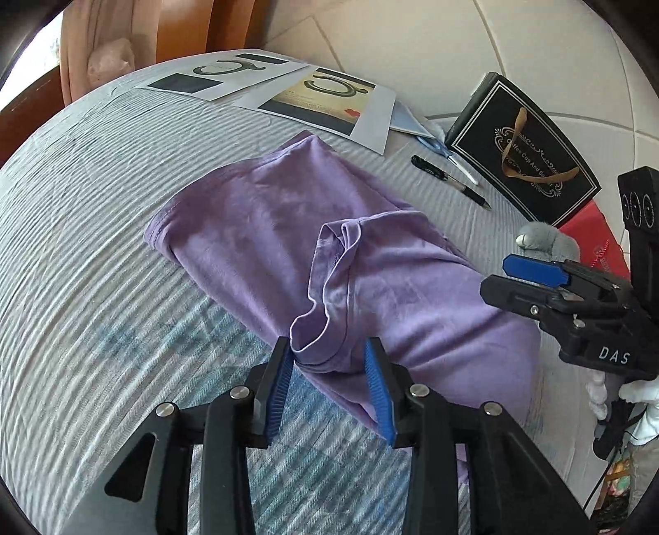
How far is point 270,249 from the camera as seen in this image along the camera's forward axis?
16.4cm

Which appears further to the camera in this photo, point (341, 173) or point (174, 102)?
point (174, 102)

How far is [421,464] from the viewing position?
47mm

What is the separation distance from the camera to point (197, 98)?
253mm

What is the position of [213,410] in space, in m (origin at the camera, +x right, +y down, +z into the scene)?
(-0.035, 0.040, 0.065)

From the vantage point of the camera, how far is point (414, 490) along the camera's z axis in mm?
41

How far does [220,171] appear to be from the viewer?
17.2cm

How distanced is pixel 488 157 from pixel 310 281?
40.5 centimetres

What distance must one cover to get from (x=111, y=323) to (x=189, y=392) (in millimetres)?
70

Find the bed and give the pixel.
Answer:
(103, 288)

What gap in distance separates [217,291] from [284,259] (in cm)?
4.8

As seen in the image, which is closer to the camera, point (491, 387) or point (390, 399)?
point (390, 399)

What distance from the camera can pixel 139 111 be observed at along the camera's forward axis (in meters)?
0.216

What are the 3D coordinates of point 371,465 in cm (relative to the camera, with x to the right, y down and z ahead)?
(2.8, 11.6, 12.7)

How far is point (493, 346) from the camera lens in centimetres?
14.4

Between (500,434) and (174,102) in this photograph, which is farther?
(174,102)

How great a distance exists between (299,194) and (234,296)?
9.8cm

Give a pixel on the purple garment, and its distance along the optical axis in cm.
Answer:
(288, 230), 17.4 cm

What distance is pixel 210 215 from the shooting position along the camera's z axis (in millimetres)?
161
